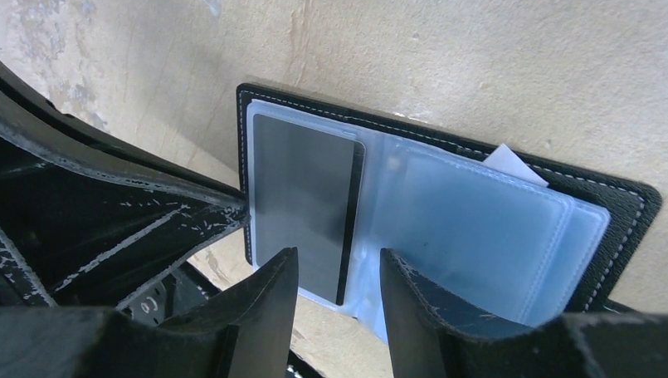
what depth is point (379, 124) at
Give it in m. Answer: 0.135 metres
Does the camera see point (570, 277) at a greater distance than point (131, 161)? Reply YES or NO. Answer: NO
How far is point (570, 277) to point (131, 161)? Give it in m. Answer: 0.153 metres
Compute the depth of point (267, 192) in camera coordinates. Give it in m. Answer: 0.173 metres
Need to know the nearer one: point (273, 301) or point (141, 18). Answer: point (273, 301)
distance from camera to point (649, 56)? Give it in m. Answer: 0.090 metres
